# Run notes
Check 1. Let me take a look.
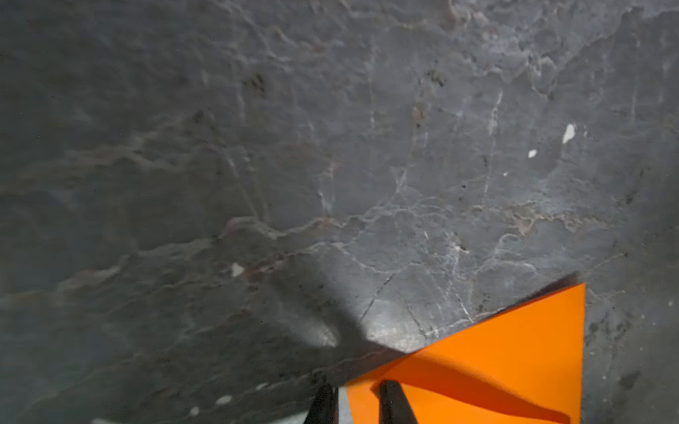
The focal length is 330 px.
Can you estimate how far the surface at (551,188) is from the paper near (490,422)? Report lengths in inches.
3.4

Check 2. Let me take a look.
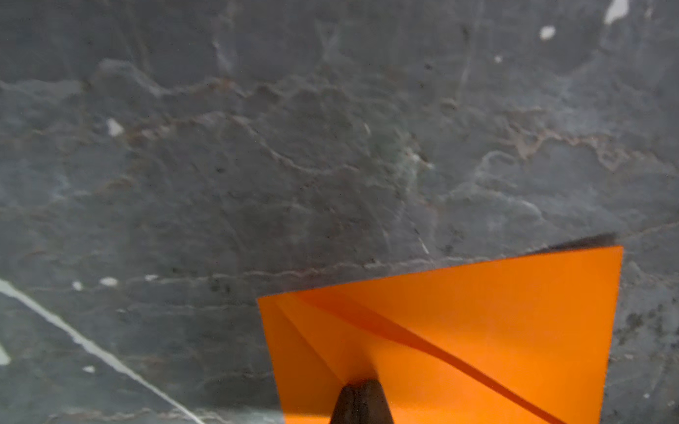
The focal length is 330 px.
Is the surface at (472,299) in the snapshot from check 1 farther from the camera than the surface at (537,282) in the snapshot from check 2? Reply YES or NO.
YES

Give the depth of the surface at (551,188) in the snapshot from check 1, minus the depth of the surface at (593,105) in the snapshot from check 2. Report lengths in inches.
1.3

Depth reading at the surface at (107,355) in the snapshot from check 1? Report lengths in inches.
3.1

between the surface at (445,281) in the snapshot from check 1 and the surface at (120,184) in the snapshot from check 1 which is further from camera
surface at (445,281) in the snapshot from check 1

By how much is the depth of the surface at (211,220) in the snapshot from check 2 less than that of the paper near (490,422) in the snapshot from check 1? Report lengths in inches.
1.7

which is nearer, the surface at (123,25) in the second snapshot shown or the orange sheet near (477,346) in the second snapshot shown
surface at (123,25) in the second snapshot shown

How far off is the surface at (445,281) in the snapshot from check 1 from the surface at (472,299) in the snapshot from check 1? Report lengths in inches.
0.6

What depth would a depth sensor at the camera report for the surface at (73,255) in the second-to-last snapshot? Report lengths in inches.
2.9

